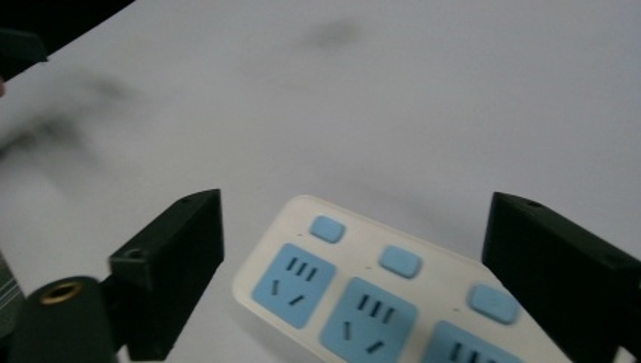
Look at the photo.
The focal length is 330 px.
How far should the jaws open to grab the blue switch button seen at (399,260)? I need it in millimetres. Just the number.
12

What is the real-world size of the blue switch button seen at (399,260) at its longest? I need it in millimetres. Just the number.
18

